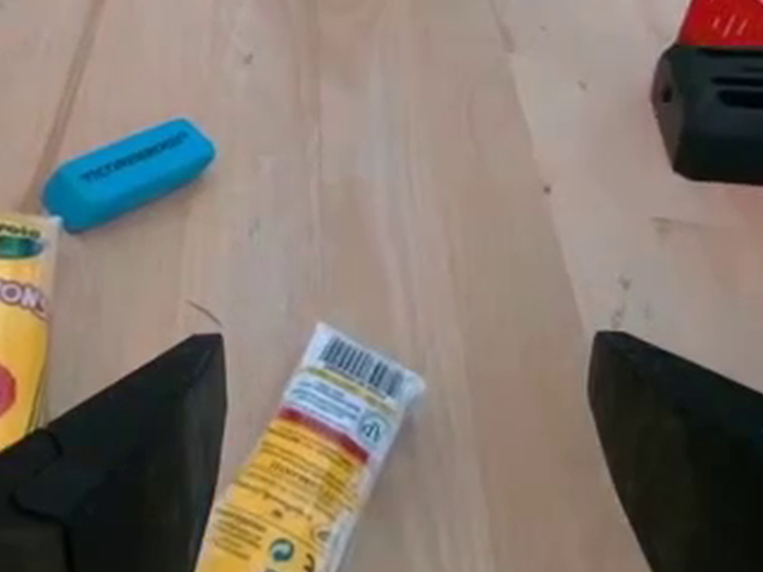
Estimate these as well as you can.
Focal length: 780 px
How long does the light-blue eraser seen at <120, 177> measure from end to end?
A) 6 centimeters B) 9 centimeters

A

